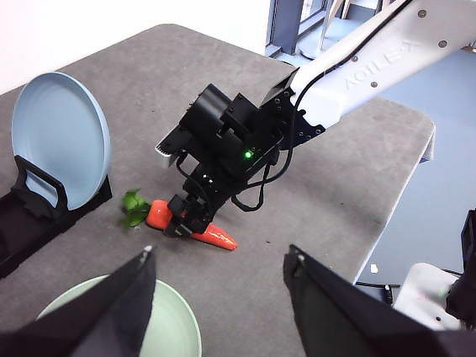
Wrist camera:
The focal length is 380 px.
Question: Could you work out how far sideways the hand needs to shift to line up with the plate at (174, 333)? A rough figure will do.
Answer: 2 in to the left

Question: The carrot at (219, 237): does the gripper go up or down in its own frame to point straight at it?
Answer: down

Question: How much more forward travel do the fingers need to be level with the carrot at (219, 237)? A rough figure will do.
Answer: approximately 15 in

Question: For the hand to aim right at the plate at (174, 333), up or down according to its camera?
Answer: down

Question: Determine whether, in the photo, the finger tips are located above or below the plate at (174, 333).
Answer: above

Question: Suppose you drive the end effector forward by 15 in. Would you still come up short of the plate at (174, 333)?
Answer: no

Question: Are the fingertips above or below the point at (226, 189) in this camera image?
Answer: below

